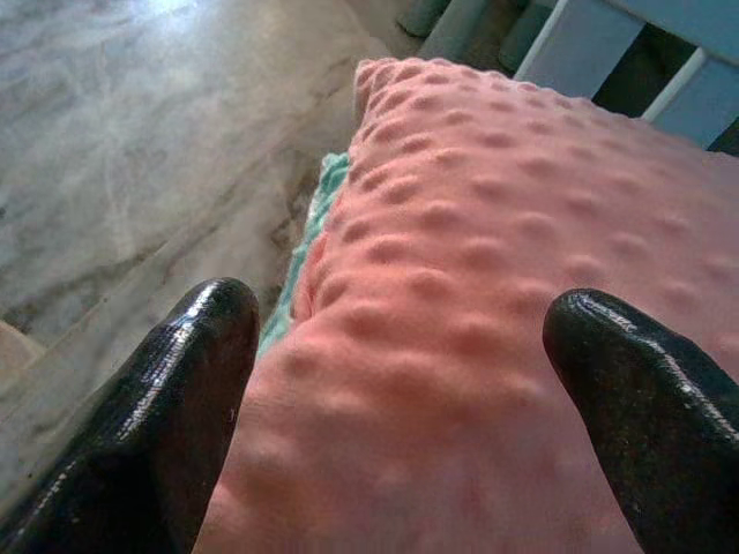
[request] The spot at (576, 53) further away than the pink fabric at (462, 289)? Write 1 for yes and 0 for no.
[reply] 1
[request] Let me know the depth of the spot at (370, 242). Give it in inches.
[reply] 6.4
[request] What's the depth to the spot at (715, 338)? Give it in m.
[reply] 0.127
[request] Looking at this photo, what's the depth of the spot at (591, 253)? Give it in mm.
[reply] 139
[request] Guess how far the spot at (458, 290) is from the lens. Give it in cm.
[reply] 13.1
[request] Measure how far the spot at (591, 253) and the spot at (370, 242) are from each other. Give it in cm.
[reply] 7.0
